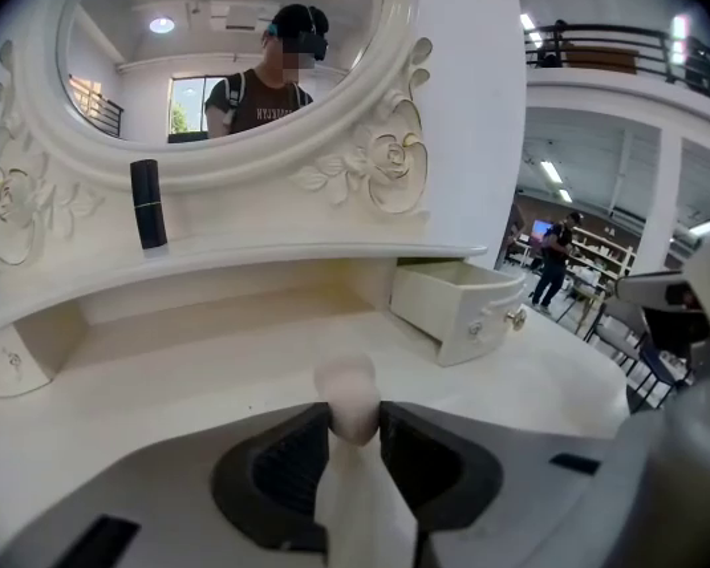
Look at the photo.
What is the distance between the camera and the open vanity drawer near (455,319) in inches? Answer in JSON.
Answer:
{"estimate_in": 5.9}
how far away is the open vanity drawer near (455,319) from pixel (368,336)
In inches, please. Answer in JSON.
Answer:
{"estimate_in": 3.4}
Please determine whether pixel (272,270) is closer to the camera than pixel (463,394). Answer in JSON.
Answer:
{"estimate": false}
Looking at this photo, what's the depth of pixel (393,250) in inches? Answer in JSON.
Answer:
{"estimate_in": 7.2}
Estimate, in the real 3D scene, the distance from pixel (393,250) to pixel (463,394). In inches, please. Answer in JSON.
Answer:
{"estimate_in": 5.5}
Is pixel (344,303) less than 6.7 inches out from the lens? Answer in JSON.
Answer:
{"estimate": false}
